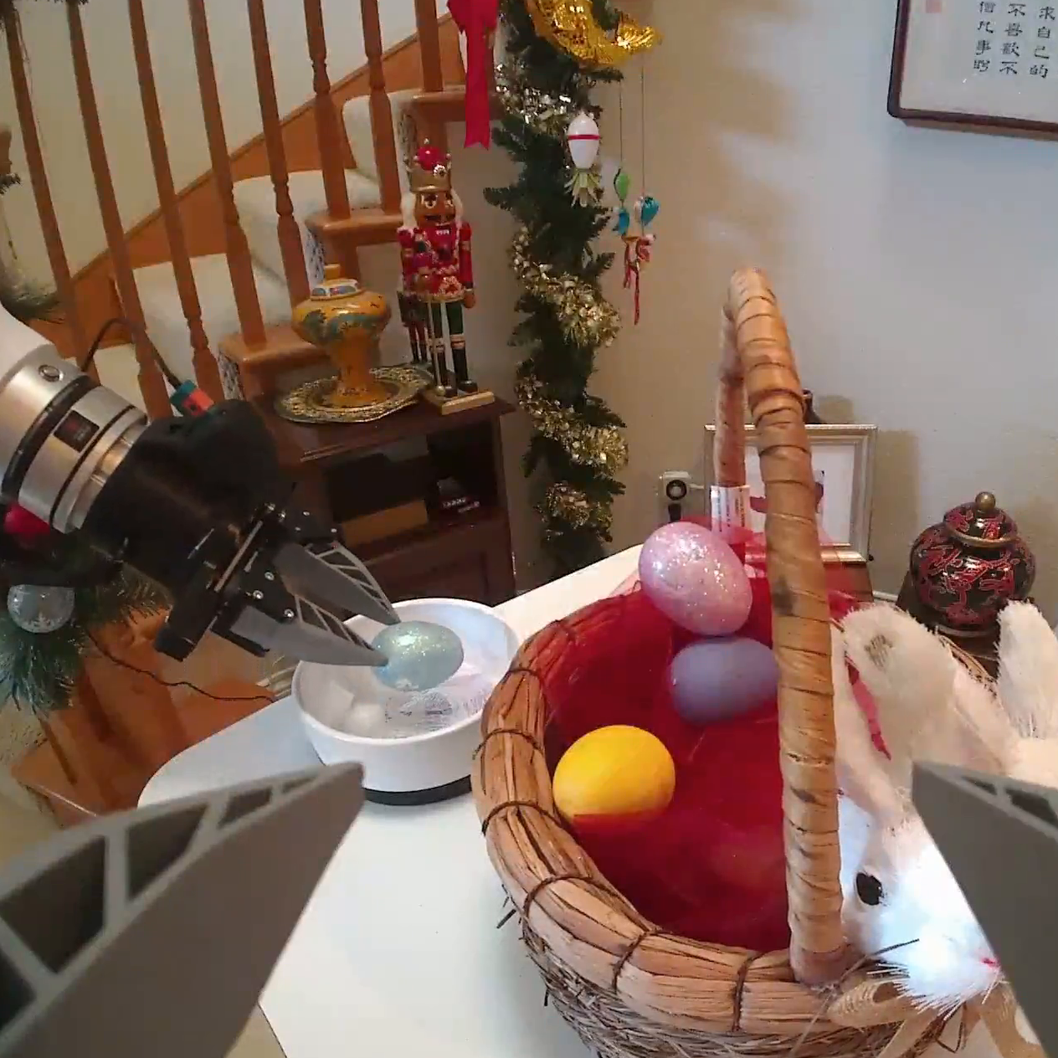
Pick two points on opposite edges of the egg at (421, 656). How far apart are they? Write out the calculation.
Physical span: about 4.7 cm
Edge pixels: (381, 660), (464, 652)
Span in the image = sqrt((464 - 381)^2 + (660 - 652)^2) = 83 px
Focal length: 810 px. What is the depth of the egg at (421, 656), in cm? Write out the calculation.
Distance = focal length * physical span / span in the image = 810 * 4.7 / 83 = 45.9 cm
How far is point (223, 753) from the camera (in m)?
0.479
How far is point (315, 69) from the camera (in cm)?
124.7
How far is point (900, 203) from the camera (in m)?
1.379
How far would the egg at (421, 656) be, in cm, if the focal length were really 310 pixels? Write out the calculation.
Distance = focal length * physical span / span in the image = 310 * 4.7 / 83 = 17.6 cm
